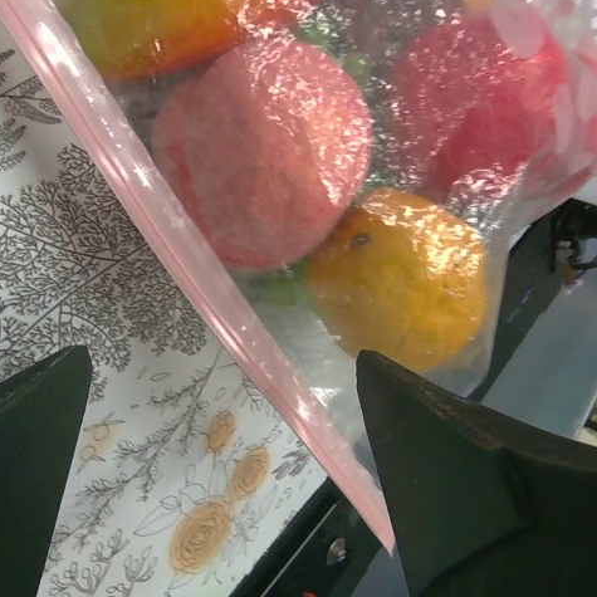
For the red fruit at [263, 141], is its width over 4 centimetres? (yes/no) Yes
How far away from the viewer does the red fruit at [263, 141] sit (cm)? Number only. 14.0
